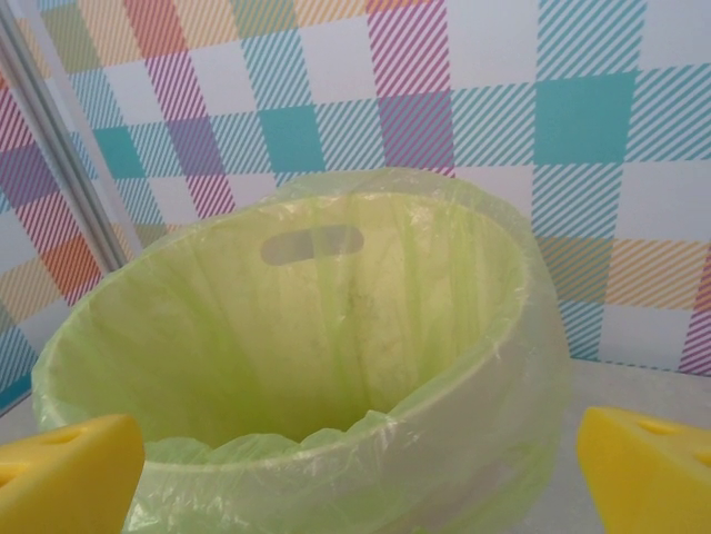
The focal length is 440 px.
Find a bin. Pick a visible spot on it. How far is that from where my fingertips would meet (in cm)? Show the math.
Where the fingertips would meet: at (357, 433), depth: about 9.3 cm
Bin: at (334, 356), depth: about 42.5 cm
Ahead = object depth - fingertip depth = 42.5 - 9.3 = 33.2 cm
Right of the fingertips: about -1.6 cm
Down from the fingertips: about 5.0 cm
Total distance = sqrt(ahead^2 + right^2 + down^2) = sqrt(33.2^2 + (-1.6)^2 + 5.0^2) = 33.6 cm
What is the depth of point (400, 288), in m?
0.373
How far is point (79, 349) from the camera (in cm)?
24.1
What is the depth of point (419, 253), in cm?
33.9
